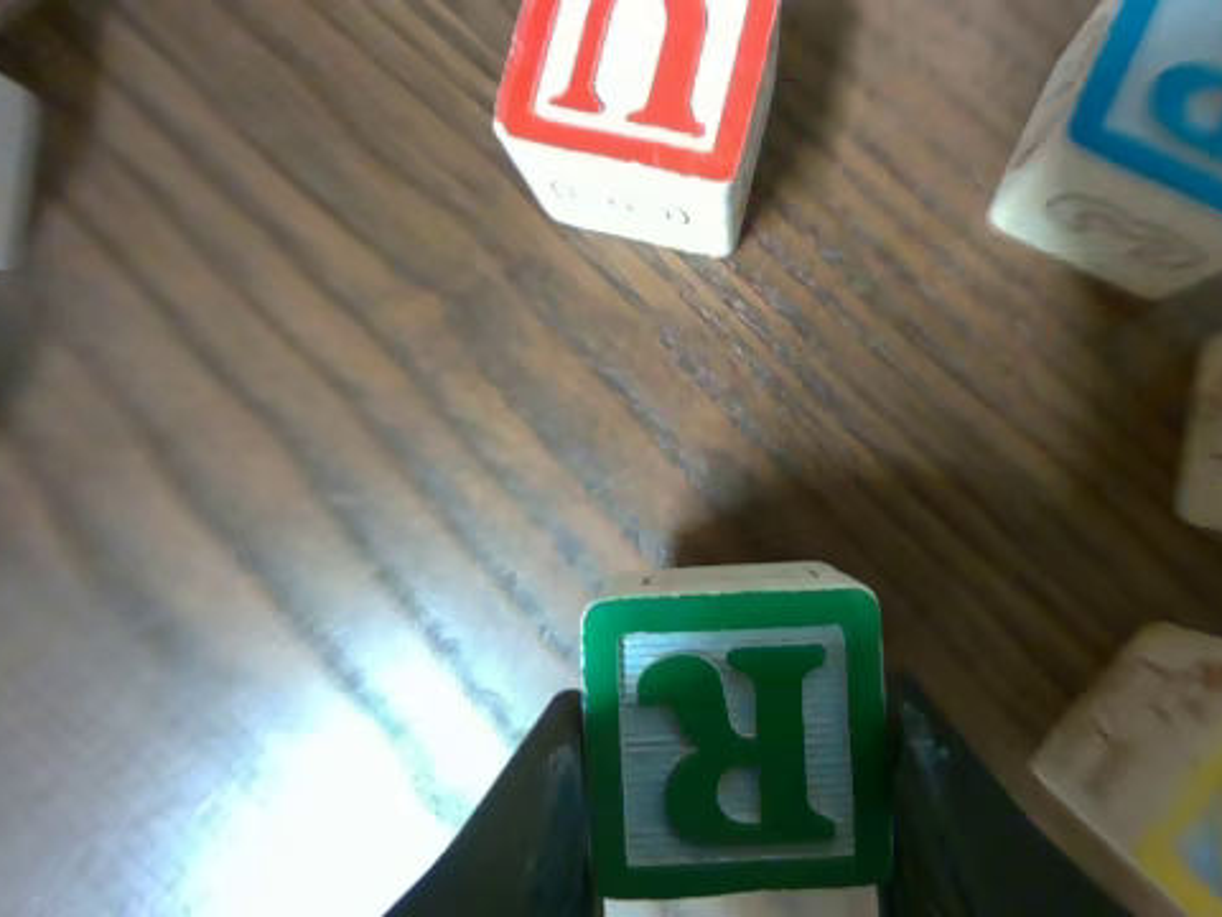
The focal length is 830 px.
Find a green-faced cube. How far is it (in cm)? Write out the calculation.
Pixel: (734, 658)
Edges: (585, 738), (883, 723)
Size in pixels = √((883 - 585)² + (738 - 723)²) = 298 px
True size ≈ 2.9 cm
Depth = focal length · true size / size in pixels = 830 · 2.9 / 298 = 8.1 cm
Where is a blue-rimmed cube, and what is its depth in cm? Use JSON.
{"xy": [1205, 98], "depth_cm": 9.7}
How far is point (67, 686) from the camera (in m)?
0.127
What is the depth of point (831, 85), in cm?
12.8
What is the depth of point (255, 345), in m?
0.129
